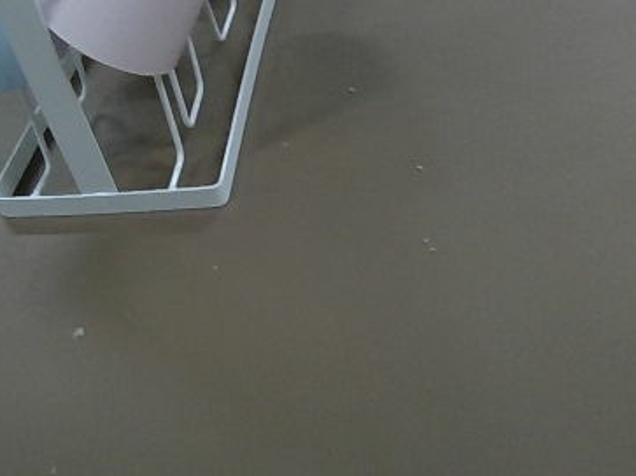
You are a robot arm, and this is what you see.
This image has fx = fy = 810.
[request] What depth would a depth sensor at the camera report for the surface at [176, 39]?
(A) 16.7 centimetres
(B) 36.1 centimetres
(C) 78.3 centimetres
[reply] (B)
[request] From where this photo was taken, how far away is the surface at [63, 462]?
(A) 46.2 centimetres
(B) 15.7 centimetres
(C) 32.3 centimetres
(D) 22.5 centimetres
[reply] (C)
[request] What distance is the surface at [209, 48] from the camera at?
(A) 51.7 centimetres
(B) 19.7 centimetres
(C) 31.9 centimetres
[reply] (A)
[request] If I drew a straight line from the surface at [183, 296] to the surface at [176, 39], how long would it be?
(A) 24.3 centimetres
(B) 11.7 centimetres
[reply] (B)
[request] camera to the surface at [183, 296] distance pls
(A) 37.5 centimetres
(B) 18.8 centimetres
[reply] (A)
[request] By what amount is the surface at [307, 97] deeper than the surface at [172, 375]?
(A) 18.6 centimetres
(B) 12.0 centimetres
[reply] (B)
[request] Please report the distance between the lens and the surface at [566, 133].
(A) 41.1 centimetres
(B) 73.3 centimetres
[reply] (A)
[request] Judging from the image, how far is the surface at [209, 48] from the surface at [307, 97]?
(A) 9.1 centimetres
(B) 12.9 centimetres
(C) 25.7 centimetres
(D) 18.2 centimetres
[reply] (A)
